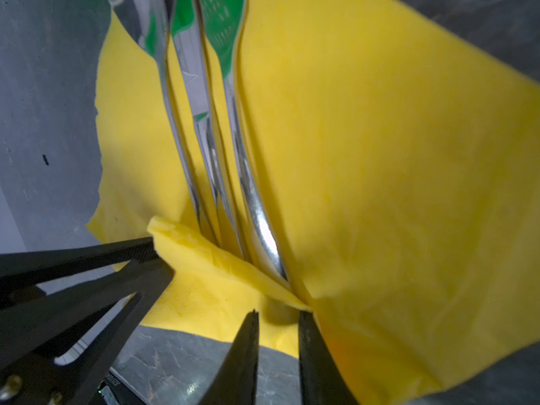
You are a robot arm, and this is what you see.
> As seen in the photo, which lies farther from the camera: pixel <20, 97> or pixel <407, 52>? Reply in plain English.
It's pixel <20, 97>.
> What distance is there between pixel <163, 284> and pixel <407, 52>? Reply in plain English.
Estimated: 0.137 meters.
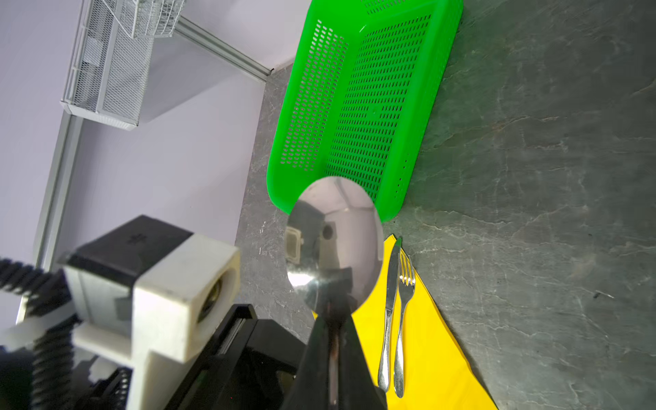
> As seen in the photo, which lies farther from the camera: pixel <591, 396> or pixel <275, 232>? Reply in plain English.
It's pixel <275, 232>.
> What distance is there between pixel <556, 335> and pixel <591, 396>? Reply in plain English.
Estimated: 0.042 meters.
